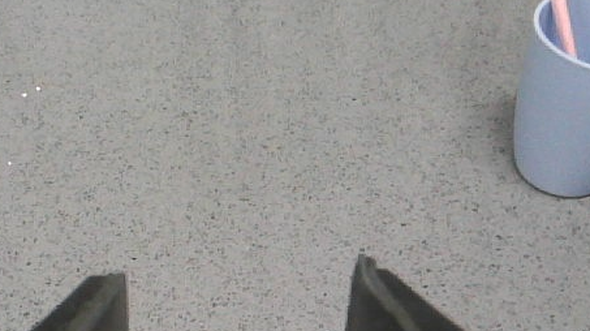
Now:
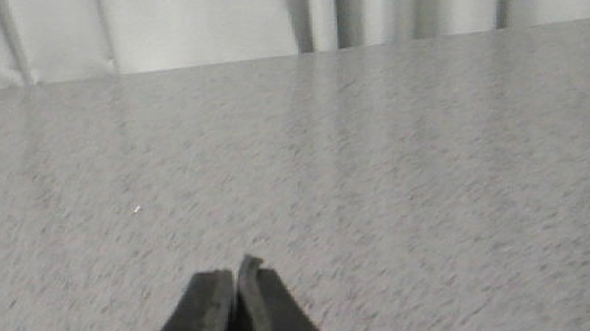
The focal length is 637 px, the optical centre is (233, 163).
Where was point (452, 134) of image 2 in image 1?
[333, 92]
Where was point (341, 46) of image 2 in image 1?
out of view
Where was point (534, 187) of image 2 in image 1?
[399, 168]
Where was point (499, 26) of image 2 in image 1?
out of view
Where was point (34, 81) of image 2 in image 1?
out of view
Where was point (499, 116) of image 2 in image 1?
[377, 63]
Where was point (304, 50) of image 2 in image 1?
out of view
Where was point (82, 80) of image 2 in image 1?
out of view
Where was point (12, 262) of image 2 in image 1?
out of view
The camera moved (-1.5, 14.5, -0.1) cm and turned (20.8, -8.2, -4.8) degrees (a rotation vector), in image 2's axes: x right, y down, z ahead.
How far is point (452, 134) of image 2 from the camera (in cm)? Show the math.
In image 1: (333, 92)
Lens distortion: small
With the camera's turn undone = (333, 92) rotated by (-20.8, 8.2, 4.8) degrees = (430, 342)
Disparity in y = 342 - 134 = 208 px
Pixels from centre = 342 - 163 = 179 px
Depth = (focal length * move down - pixels from centre * move ahead) / disparity = (637 * 14.5 - 179 * (-0.1)) / 208 = (9236.5 - (-17.9)) / 208 = 9254.4 / 208 = 44.5 cm
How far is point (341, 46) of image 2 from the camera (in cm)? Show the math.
In image 1: out of view, so can't triangulate
Estimated depth ~ 70.5 cm
